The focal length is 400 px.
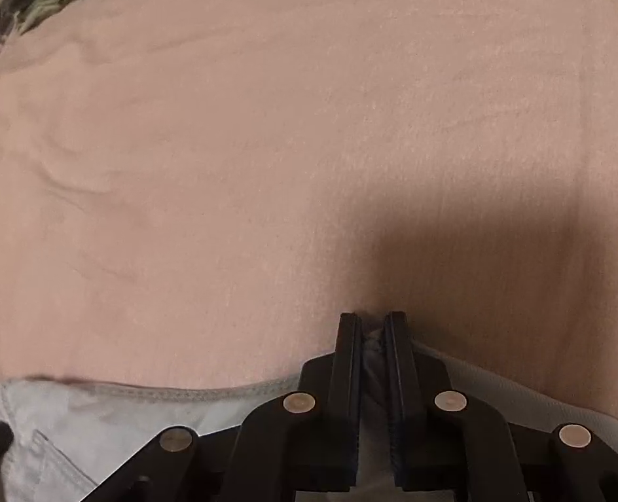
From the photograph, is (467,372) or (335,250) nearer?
(467,372)

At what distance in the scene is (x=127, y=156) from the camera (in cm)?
18.7

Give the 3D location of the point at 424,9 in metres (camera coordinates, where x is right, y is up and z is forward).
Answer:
(0.044, 0.097, 0.137)

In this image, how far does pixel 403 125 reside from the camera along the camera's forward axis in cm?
13.0

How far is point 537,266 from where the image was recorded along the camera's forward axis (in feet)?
0.339

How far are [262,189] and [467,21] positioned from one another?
102 millimetres

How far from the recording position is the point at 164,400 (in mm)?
146

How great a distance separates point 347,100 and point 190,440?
4.79 inches

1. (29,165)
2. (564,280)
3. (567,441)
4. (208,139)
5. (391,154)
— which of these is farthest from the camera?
(29,165)

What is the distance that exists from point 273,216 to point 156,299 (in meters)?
0.062

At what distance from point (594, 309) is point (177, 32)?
0.237 metres

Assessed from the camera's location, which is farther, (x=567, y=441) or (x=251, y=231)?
(x=251, y=231)

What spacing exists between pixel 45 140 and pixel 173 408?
21.5 cm

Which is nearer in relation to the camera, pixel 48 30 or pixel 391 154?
pixel 391 154

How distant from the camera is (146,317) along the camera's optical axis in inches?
6.23

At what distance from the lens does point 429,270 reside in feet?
0.382

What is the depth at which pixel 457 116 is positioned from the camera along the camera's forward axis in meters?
0.122

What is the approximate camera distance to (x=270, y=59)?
162 mm

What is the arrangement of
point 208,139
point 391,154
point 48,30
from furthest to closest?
point 48,30, point 208,139, point 391,154

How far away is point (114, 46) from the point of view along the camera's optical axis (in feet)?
0.750

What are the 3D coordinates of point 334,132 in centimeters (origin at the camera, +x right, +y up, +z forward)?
(0.9, 4.2, 14.0)

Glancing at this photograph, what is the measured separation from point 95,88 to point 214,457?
24.1 centimetres

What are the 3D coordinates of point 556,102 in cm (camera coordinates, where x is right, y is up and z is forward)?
(8.1, 4.9, 10.9)
